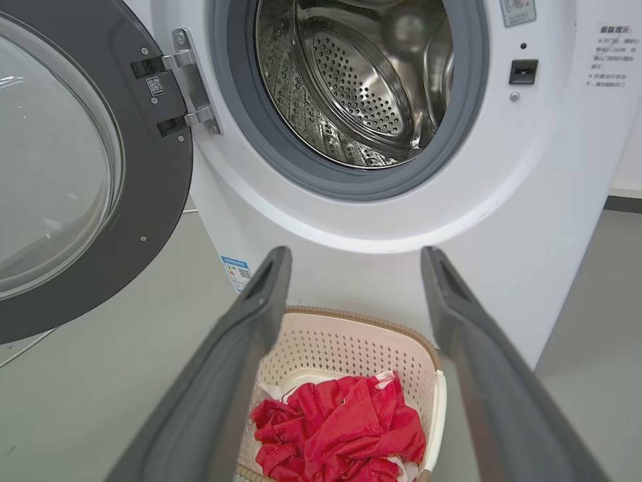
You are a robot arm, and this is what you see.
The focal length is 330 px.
Q: which of point (x=68, y=235) and point (x=576, y=17) does the camera see from farther away
Tell me briefly.
A: It would be point (x=68, y=235).
Q: which one is more distant point (x=53, y=301) or the steel drum at (x=360, y=80)
Tell me briefly.
A: I'd go with the steel drum at (x=360, y=80).
